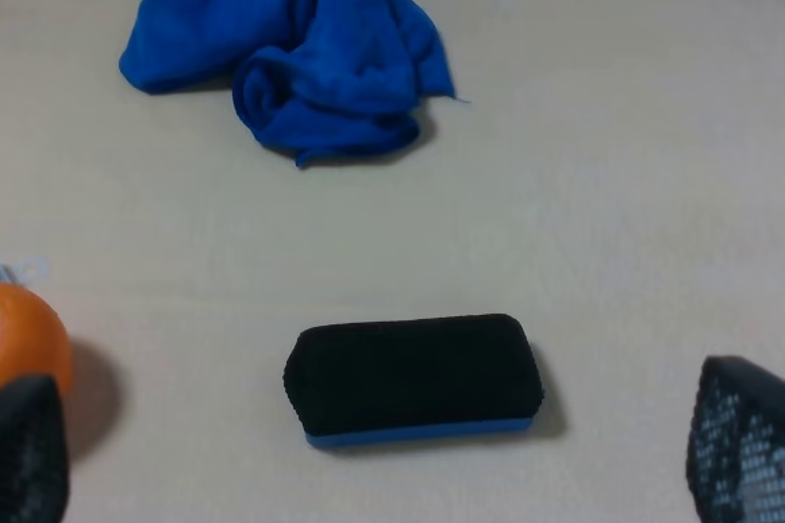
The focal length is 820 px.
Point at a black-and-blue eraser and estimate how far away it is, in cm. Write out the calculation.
Pixel: (415, 380)
Edge pixels: (285, 390), (538, 368)
Size in pixels = sqrt((538 - 285)**2 + (390 - 368)**2) = 254 px
Physical size ~ 12.2 cm
Distance from the camera = focal length * physical size / size in pixels = 820 * 12.2 / 254 = 39.4 cm
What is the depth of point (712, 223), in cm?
48.7
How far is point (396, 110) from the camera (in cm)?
50.2
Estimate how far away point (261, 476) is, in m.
0.38
